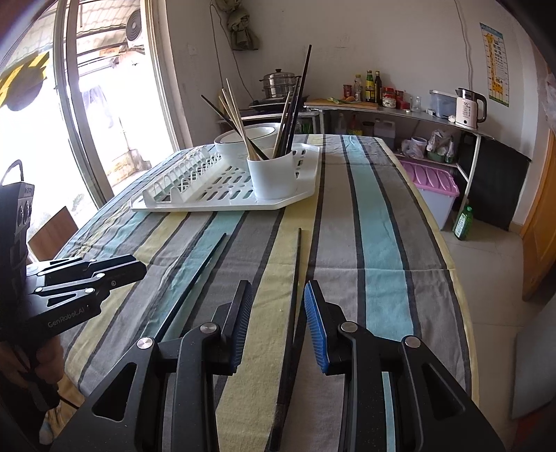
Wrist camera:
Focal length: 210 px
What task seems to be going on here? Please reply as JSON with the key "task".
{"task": "putting chopsticks into the utensil cup on the dish rack"}
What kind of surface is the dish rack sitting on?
a table with a striped top
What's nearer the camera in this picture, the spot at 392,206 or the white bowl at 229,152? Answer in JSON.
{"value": "spot at 392,206"}
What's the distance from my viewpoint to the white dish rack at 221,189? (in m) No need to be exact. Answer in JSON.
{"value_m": 0.37}
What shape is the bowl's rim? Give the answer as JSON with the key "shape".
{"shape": "round"}
